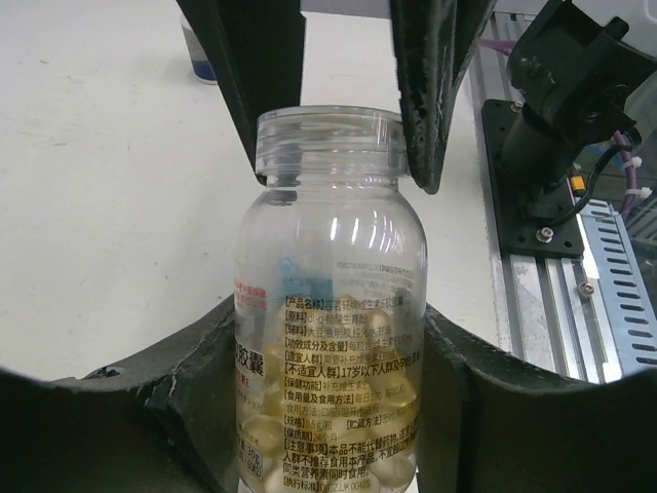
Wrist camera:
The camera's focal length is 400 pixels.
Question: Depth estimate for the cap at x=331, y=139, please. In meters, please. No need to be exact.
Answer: The depth is 0.09 meters.

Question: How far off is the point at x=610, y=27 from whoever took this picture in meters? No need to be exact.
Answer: Close to 0.25 meters.

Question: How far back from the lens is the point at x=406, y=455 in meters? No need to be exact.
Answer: It's about 0.10 meters away.

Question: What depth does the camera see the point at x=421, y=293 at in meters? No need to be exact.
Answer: Roughly 0.10 meters from the viewpoint.

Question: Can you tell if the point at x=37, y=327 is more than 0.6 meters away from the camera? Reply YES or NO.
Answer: NO

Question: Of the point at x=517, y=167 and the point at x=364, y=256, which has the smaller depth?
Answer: The point at x=364, y=256 is in front.

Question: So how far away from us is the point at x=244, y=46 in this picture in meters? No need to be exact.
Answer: I'd estimate 0.10 meters.

